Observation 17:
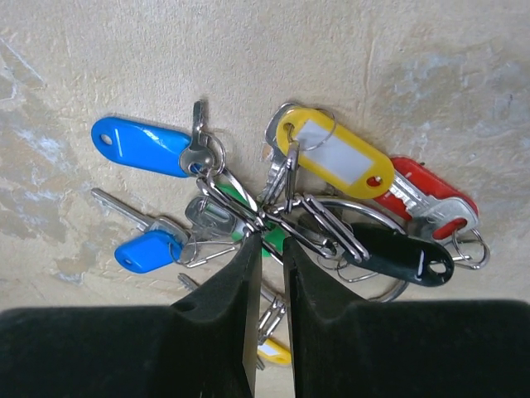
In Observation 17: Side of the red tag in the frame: right.
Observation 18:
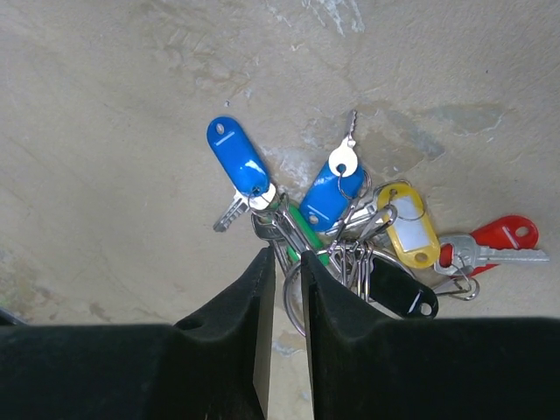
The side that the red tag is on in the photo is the right.
